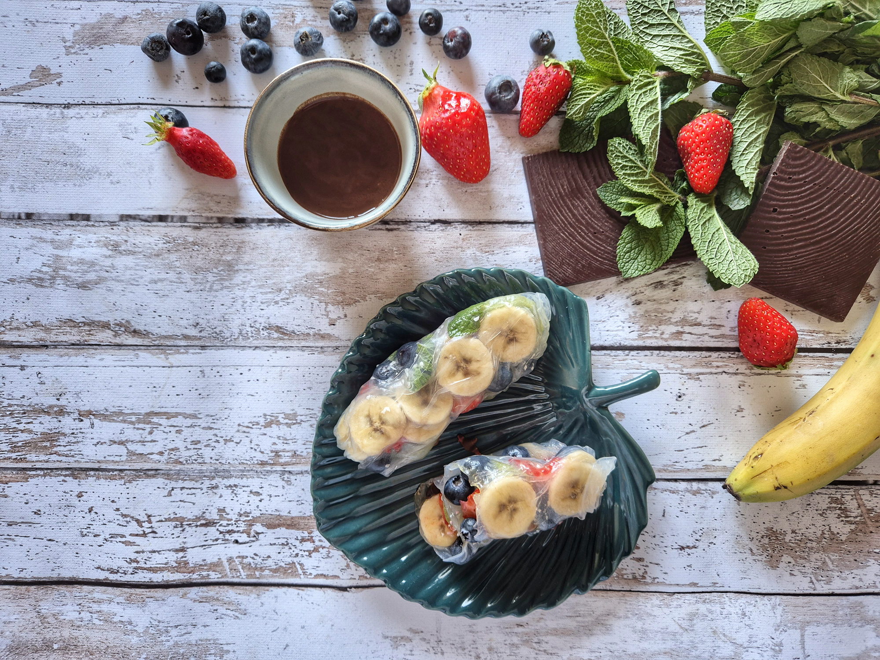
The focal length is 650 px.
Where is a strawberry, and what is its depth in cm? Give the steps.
Location: (454, 131)
Endpoints: (423, 68), (478, 181)
Size in pixels = sqrt((478 - 423)**2 + (181 - 68)**2) = 126 px
Real size ~ 6.2 cm
Distance = focal length * real size / size in pixels = 650 * 6.2 / 126 = 32.0 cm
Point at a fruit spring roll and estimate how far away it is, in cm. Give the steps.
Location: (442, 380)
Endpoints: (346, 452), (548, 301)
Size in pixels = sqrt((548 - 346)**2 + (452 - 301)**2) = 252 px
Real size ~ 11.9 cm
Distance = focal length * real size / size in pixels = 650 * 11.9 / 252 = 30.7 cm
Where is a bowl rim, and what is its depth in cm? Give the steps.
Location: (318, 64)
Endpoints: (290, 67), (382, 217)
Size in pixels = sqrt((382 - 290)**2 + (217 - 67)**2) = 176 px
Real size ~ 8.3 cm
Distance = focal length * real size / size in pixels = 650 * 8.3 / 176 = 30.7 cm
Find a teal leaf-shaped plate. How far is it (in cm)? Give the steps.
Location: (496, 427)
Endpoints: (443, 609), (536, 276)
Size in pixels = sqrt((536 - 443)**2 + (609 - 276)**2) = 346 px
Real size ~ 17.4 cm
Distance = focal length * real size / size in pixels = 650 * 17.4 / 346 = 32.7 cm
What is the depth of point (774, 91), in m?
0.32
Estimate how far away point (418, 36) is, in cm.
34.6
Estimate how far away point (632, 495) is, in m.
0.33
